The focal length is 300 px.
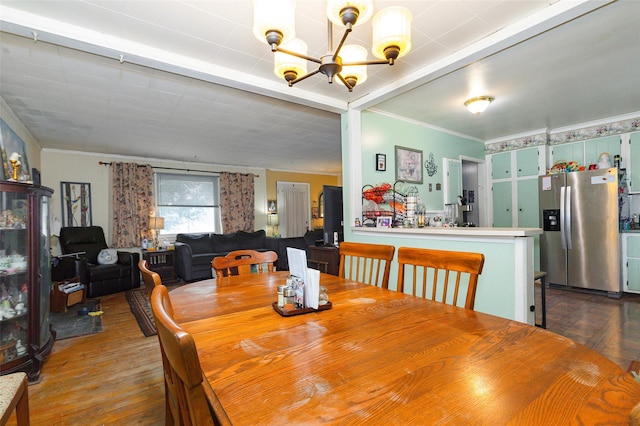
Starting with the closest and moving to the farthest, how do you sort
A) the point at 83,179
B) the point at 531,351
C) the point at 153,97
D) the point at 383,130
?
the point at 531,351
the point at 153,97
the point at 383,130
the point at 83,179

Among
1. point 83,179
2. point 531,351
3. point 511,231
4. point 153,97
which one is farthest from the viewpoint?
point 83,179

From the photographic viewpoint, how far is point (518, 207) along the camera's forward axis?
16.5ft

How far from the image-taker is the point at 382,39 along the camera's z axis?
1428mm

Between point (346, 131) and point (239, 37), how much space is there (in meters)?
1.67

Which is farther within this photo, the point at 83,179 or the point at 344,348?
the point at 83,179

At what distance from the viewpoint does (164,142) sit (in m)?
4.75

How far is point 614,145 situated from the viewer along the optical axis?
4195 millimetres

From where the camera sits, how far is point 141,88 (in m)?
2.85

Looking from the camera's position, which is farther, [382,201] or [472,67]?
[382,201]

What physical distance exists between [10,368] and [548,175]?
6130 millimetres

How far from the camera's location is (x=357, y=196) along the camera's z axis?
11.3 feet

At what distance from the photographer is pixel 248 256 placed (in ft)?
7.14

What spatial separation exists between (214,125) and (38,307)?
2.66m

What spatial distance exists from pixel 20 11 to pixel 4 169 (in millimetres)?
1882

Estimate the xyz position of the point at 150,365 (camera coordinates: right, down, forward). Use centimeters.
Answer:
(-130, 117, 229)

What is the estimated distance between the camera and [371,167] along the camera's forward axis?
11.7 ft

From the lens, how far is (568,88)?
312 cm

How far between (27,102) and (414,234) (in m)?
4.14

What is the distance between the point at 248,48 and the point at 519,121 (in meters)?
3.94

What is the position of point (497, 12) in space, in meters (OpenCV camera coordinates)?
(1.14, -1.29, 1.92)

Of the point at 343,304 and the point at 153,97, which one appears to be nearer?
the point at 343,304

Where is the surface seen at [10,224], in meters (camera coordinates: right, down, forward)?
(-2.22, 0.08, 2.13)
